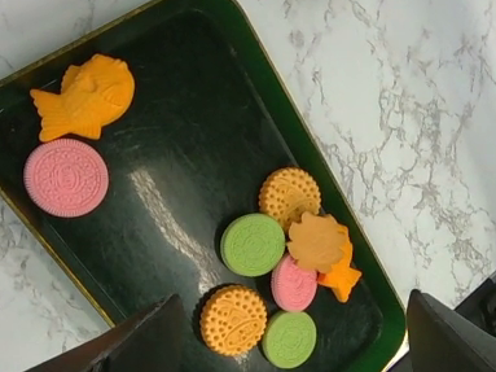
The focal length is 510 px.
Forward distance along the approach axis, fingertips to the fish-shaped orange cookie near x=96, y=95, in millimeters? Approx. 161 mm.
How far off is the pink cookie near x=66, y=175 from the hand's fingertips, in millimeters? About 197 mm straight-line.
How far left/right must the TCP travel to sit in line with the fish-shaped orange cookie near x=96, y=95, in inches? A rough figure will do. That's 4 in left.
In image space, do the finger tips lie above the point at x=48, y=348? Yes.
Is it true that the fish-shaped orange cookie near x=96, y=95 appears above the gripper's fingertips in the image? Yes.
